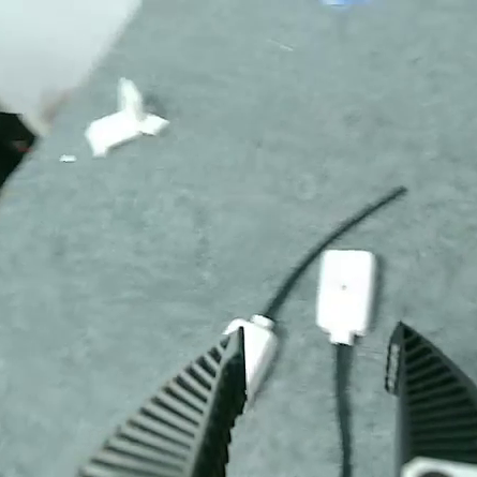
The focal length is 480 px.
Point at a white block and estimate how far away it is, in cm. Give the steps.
Position in the image: (343, 292)
Endpoints: (342, 343), (348, 250)
Span in pixels = √((348 - 342)² + (343 - 250)²) = 93 px
Physical span ≈ 5.5 cm
Distance from the camera = focal length · physical span / span in pixels = 480 · 5.5 / 93 = 28.4 cm
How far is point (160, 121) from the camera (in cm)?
41.6
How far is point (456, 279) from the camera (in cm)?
28.8
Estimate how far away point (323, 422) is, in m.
0.272
